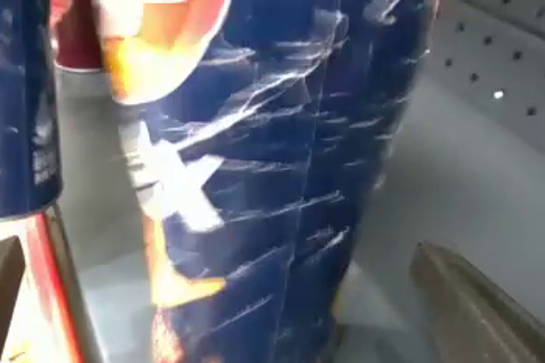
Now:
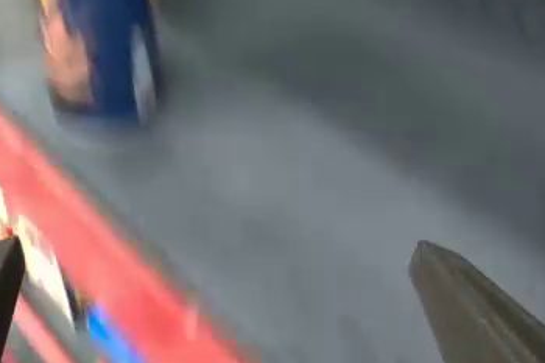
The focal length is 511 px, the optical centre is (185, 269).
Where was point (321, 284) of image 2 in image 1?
out of view
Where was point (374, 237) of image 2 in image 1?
out of view
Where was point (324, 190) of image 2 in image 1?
out of view
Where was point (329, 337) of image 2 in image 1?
out of view
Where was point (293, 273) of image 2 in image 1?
out of view
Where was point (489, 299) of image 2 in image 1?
on the gripper
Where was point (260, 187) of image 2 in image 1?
out of view
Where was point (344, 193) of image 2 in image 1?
out of view
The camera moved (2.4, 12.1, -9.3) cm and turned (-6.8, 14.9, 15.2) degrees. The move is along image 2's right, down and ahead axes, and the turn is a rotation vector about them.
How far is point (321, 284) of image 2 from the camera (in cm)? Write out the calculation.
In image 1: out of view, so can't triangulate
Depth by eye: about 22.9 cm
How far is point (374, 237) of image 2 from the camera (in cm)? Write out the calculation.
In image 1: out of view, so can't triangulate
Depth by eye: about 24.1 cm
